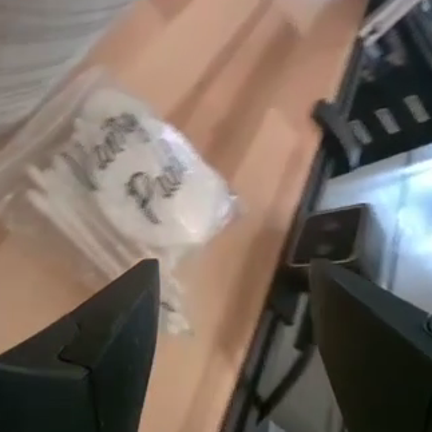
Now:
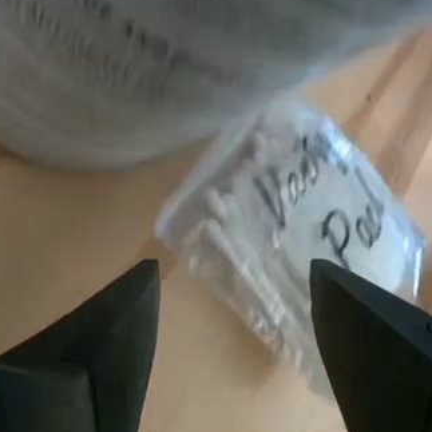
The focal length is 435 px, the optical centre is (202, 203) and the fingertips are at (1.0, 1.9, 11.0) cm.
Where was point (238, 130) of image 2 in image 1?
[56, 116]
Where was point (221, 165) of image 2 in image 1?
[36, 144]
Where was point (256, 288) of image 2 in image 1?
[77, 240]
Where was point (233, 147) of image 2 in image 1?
[50, 130]
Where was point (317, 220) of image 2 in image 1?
[123, 181]
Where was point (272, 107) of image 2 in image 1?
[90, 98]
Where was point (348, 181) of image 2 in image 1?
[151, 148]
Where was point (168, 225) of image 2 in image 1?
out of view
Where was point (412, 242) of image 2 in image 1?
[220, 196]
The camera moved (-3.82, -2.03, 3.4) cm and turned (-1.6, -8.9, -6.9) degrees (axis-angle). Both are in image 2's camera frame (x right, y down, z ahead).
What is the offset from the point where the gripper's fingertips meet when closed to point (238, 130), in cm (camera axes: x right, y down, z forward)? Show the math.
Same point in image 1: (56, 116)
Lens distortion: small
Without the rotation = (56, 116) rotated by (1.6, 8.9, 6.9) degrees = (139, 94)
Parallax in x = 139 - 238 = -99 px
Pixels from centre = 139 - 202 = -63 px
Depth = (focal length * move right - pixels from centre * move ahead) / parallax = (435 * (-3.82) - (-63) * 3.4) / (-99) = (-1661.7 - (-214.2)) / (-99) = -1447.5 / (-99) = 14.6 cm
Right of the camera = (x - centre x) * depth / focal length = (238 - 202) * 14.6 / 435 = 1.2 cm
Down from the camera = (y - centre y) * depth / focal length = (130 - 203) * 14.6 / 435 = -2.5 cm
Offset = (right, down, depth) - fingertips = (1.2, -2.5, 14.6) - (1.0, 1.9, 11.0) = (0.2, -4.4, 3.6) cm
Between the fingers? no
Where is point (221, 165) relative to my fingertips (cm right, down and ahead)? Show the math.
Same point in image 1: (36, 144)
Lens distortion: small
Without the rotation = (36, 144) rotated by (1.6, 8.9, 6.9) degrees = (117, 120)
Parallax in x = 117 - 221 = -104 px
Pixels from centre = 117 - 202 = -85 px
Depth = (focal length * move right - pixels from centre * move ahead) / parallax = (435 * (-3.82) - (-85) * 3.4) / (-104) = (-1661.7 - (-289)) / (-104) = -1372.7 / (-104) = 13.2 cm
Right of the camera = (x - centre x) * depth / focal length = (221 - 202) * 13.2 / 435 = 0.6 cm
Down from the camera = (y - centre y) * depth / focal length = (165 - 203) * 13.2 / 435 = -1.2 cm
Offset = (right, down, depth) - fingertips = (0.6, -1.2, 13.2) - (1.0, 1.9, 11.0) = (-0.4, -3.1, 2.2) cm
Between the fingers? no
